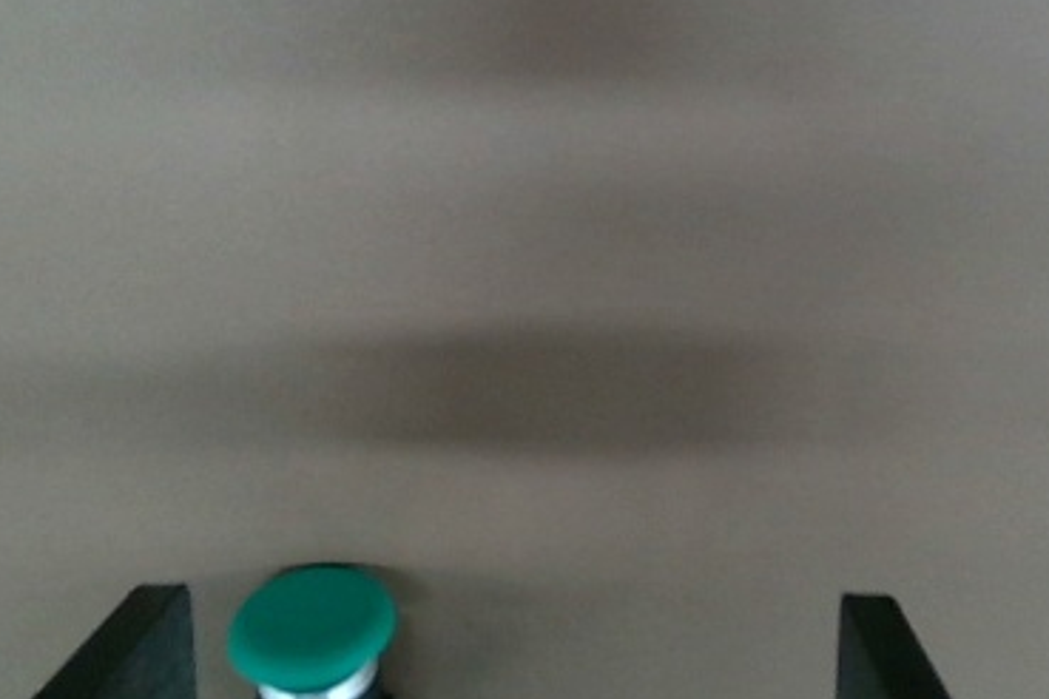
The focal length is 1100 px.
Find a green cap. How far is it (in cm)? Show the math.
Pixel: (316, 626)
Endpoints: (231, 629), (393, 629)
Size in the image = 393 - 231 = 162 px
Real size ≈ 3.8 cm
Depth = focal length · real size / size in the image = 1100 · 3.8 / 162 = 25.8 cm
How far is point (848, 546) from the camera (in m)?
0.28
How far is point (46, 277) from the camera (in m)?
0.25
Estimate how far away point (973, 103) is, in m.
0.25
